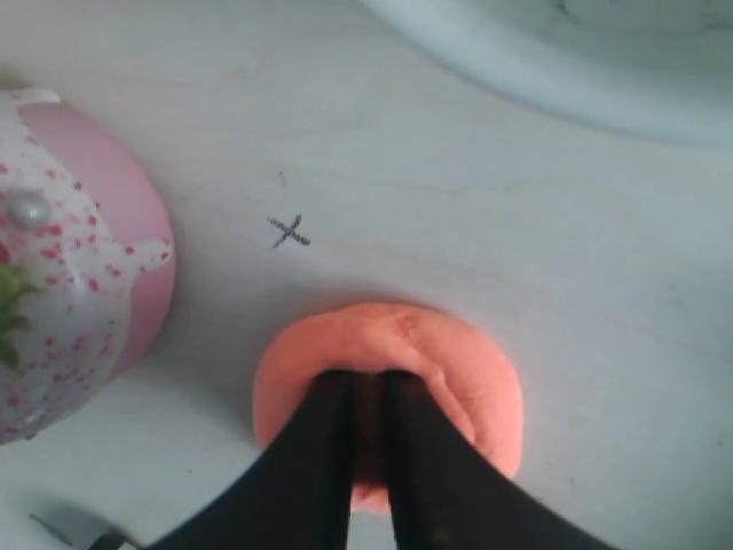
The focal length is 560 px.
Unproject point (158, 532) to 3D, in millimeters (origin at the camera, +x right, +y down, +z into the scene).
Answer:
(-52, 70, 143)

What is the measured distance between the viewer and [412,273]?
118mm

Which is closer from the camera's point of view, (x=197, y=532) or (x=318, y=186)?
(x=197, y=532)

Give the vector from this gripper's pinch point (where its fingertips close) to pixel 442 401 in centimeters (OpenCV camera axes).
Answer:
(1.3, -0.5, -1.3)

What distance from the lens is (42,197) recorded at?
0.299 feet

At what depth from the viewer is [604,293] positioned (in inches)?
4.46

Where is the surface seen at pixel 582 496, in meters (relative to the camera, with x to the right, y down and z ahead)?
(0.047, 0.053, 0.124)

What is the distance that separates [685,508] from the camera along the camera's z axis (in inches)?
4.78

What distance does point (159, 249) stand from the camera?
0.369 ft

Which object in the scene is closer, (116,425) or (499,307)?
(499,307)

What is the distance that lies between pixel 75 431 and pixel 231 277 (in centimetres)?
5.9

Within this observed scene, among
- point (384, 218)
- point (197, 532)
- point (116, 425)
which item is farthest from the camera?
point (116, 425)

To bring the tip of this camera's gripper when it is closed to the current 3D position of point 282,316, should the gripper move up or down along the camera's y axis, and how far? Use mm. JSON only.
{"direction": "up", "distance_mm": 19}

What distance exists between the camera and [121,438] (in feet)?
0.454

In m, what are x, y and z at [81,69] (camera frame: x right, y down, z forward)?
(-0.058, -0.038, 0.118)

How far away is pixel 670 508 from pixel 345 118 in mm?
107

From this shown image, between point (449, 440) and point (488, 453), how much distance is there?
27mm

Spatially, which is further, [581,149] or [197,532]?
[581,149]

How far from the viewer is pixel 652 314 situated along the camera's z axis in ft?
0.370

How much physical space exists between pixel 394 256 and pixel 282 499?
5.8 centimetres

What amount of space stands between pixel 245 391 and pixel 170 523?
43mm

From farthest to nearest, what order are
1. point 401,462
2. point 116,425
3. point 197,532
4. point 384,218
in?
point 116,425, point 384,218, point 401,462, point 197,532

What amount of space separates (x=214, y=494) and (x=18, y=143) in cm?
9.1

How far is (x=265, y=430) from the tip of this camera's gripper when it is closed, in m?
0.024

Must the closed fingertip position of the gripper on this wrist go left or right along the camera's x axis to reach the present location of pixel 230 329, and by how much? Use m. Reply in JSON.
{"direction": "left", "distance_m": 0.032}

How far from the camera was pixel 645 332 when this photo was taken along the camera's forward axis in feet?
0.374

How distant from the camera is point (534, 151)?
10.9 cm
